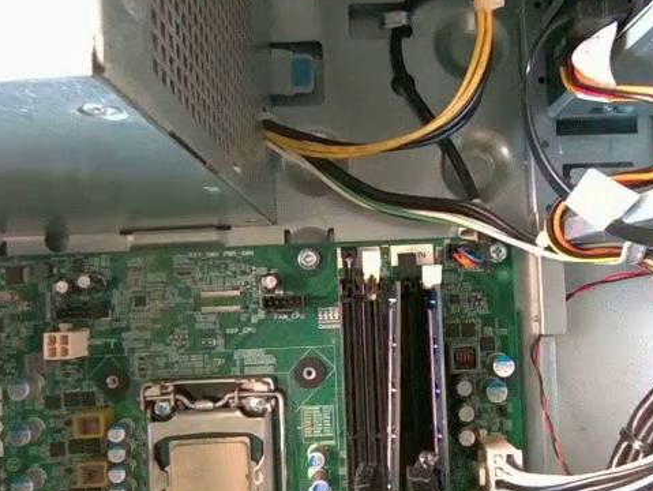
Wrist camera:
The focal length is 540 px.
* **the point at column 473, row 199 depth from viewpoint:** 21.4 centimetres
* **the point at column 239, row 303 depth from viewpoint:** 21.0 centimetres
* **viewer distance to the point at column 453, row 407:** 19.2 centimetres
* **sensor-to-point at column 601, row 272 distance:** 21.5 centimetres
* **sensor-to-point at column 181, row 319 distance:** 21.0 centimetres
